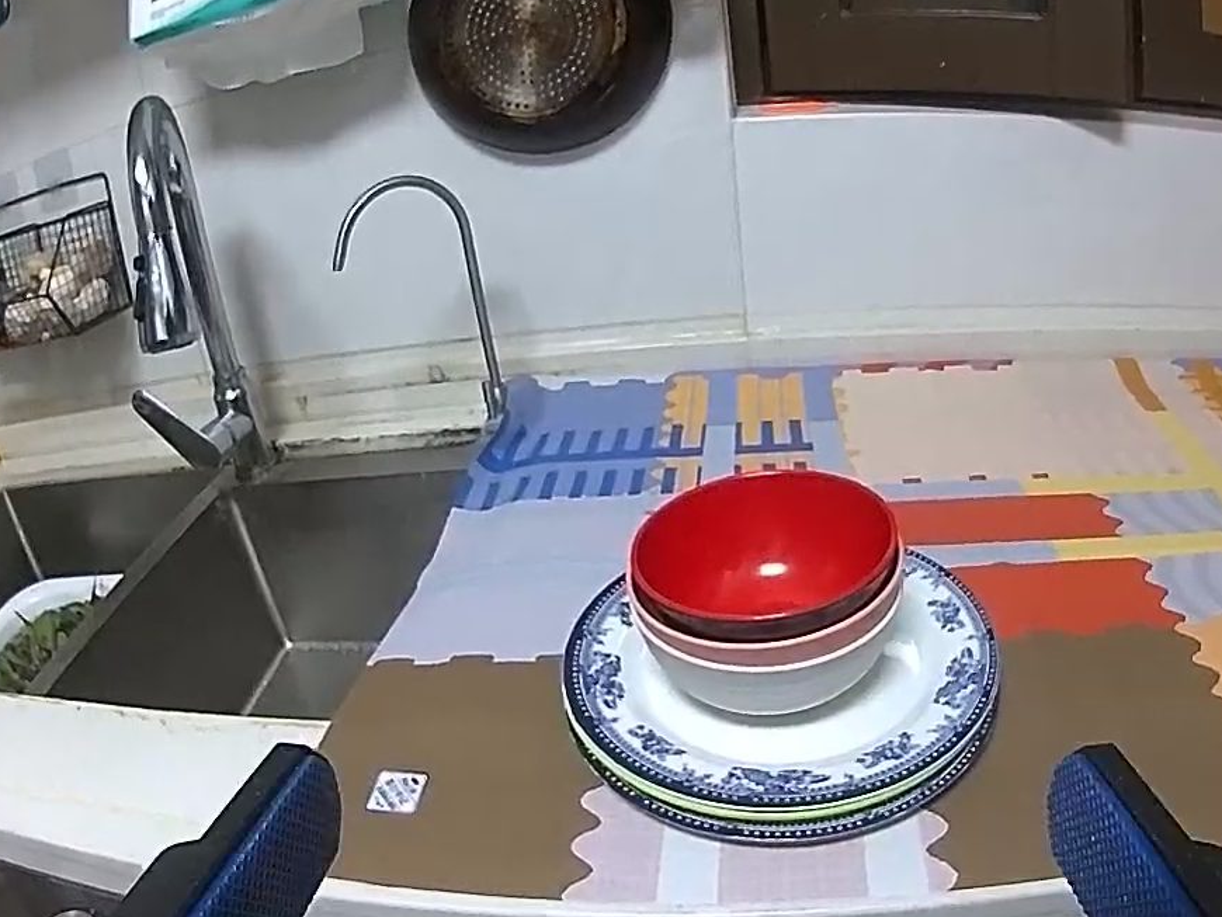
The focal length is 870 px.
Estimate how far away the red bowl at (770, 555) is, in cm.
38.7
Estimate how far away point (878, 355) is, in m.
0.763
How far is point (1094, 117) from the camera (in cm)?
65.1
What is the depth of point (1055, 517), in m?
0.537
